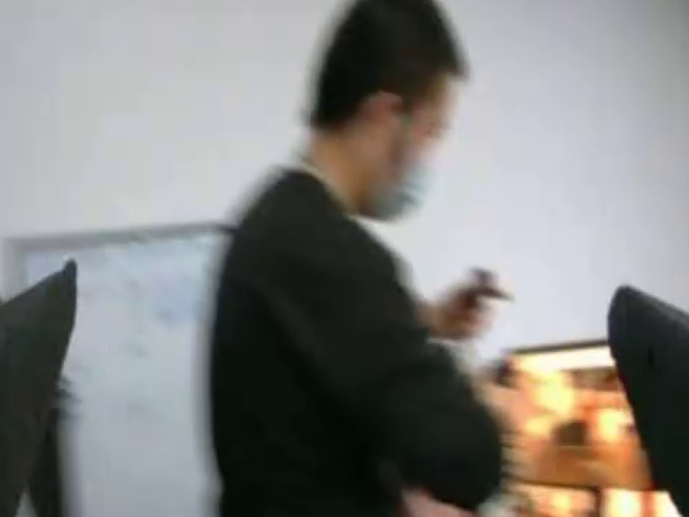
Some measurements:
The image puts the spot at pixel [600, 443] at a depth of 1.6 m.
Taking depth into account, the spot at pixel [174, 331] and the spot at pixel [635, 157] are 3.0 m apart.
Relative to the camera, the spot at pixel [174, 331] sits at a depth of 2.6 m.
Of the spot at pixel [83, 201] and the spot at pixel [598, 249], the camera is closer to the spot at pixel [83, 201].
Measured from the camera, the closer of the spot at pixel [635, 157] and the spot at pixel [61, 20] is the spot at pixel [61, 20].
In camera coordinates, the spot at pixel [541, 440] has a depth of 1.7 m.
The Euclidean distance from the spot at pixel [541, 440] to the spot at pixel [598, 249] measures 2.7 m.
